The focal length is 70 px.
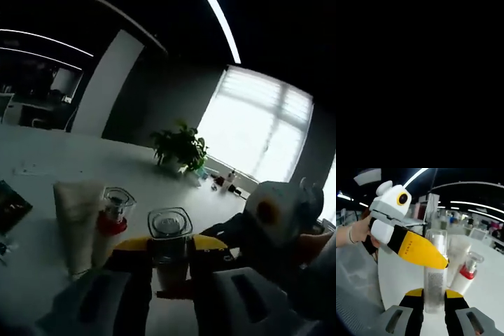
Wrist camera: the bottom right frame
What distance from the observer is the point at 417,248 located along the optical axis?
67mm

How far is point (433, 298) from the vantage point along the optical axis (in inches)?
3.34

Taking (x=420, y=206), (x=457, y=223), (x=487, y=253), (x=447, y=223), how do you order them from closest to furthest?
(x=487, y=253) < (x=420, y=206) < (x=457, y=223) < (x=447, y=223)

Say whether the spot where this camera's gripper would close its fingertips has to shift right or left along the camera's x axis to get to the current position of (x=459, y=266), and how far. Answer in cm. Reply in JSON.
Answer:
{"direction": "right", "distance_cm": 5.9}

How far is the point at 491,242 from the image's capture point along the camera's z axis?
1.451 meters

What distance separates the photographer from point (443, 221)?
3.236m

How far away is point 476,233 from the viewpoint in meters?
1.359

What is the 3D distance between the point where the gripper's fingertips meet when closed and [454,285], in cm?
7.4

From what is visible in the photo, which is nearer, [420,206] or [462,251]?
[462,251]

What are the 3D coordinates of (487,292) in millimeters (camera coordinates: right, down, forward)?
(269, 172, 171)

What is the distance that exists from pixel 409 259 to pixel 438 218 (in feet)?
12.787

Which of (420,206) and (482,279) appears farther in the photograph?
(420,206)

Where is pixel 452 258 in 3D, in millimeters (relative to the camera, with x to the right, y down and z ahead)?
(82, 15, 172)

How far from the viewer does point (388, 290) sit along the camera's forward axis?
0.224m

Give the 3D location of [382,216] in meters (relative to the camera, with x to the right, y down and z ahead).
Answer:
(-0.066, -0.058, 0.103)

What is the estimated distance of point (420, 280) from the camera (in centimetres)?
27.2

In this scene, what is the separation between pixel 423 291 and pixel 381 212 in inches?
5.58

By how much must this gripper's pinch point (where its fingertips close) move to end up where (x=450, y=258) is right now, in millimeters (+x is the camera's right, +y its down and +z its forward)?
(41, -43, 58)

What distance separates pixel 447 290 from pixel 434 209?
4.813 m

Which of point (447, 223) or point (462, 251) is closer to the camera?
point (462, 251)

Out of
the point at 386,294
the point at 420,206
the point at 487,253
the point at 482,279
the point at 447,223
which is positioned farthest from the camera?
the point at 447,223

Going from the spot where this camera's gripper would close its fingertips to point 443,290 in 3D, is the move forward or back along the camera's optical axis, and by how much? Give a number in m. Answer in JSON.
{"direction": "back", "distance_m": 0.035}

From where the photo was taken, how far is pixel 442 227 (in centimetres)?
343.1

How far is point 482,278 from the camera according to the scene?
0.249 metres

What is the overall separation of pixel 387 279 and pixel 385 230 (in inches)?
10.11

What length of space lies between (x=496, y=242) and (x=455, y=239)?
2529 millimetres

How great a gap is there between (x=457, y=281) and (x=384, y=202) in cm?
22.3
